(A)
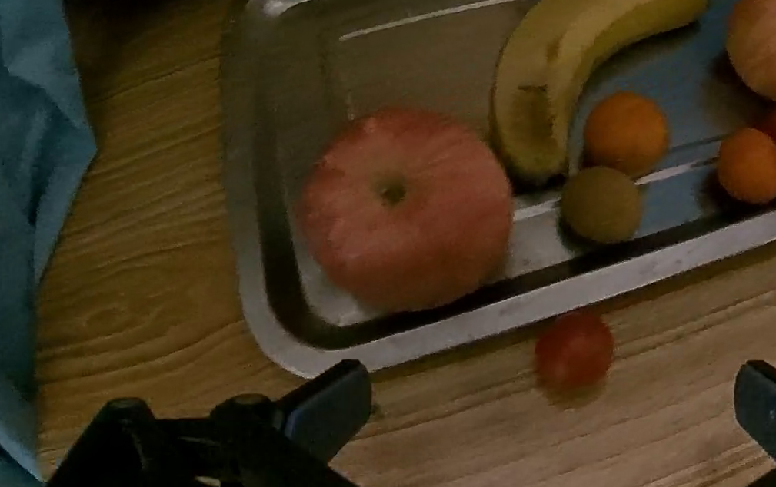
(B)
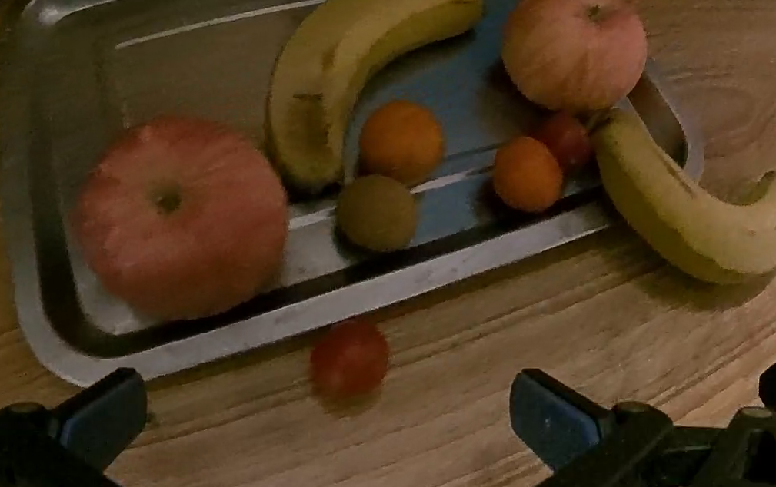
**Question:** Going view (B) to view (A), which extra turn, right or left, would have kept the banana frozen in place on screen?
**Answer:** Right.

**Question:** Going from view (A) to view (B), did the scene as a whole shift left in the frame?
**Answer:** Yes.

